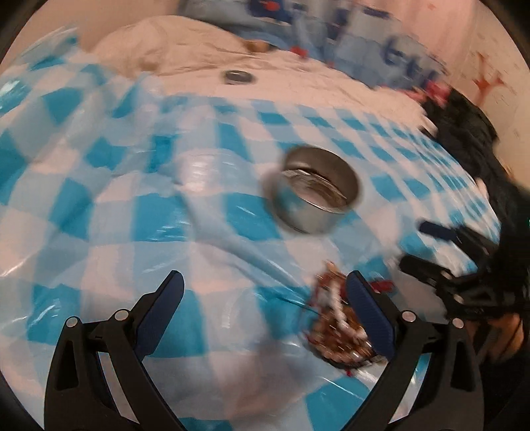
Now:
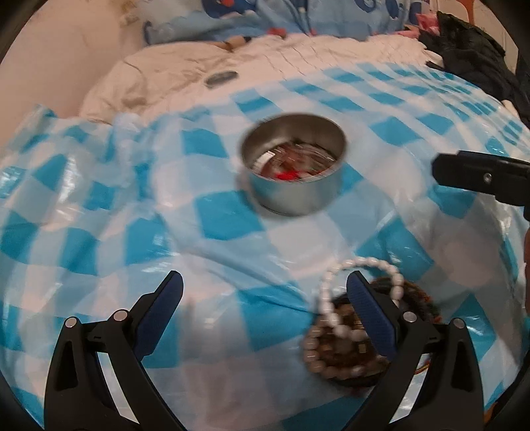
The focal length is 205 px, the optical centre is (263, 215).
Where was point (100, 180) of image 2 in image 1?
[107, 135]
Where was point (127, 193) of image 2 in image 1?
[136, 160]
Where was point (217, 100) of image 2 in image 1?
[238, 100]
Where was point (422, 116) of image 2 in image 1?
[408, 179]
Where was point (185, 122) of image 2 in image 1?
[215, 112]
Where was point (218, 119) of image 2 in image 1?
[243, 120]
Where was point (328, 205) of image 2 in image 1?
[331, 232]
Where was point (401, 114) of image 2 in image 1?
[393, 173]
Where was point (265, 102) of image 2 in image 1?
[282, 121]
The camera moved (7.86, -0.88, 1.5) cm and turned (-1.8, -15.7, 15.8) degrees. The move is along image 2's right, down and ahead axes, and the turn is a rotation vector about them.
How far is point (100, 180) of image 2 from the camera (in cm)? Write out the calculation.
In image 1: (107, 135)
Lens distortion: too large to triangulate
Depth ~ 24.4 cm
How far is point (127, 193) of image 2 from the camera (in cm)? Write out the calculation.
In image 1: (136, 160)
Lens distortion: too large to triangulate
Depth ~ 23.9 cm
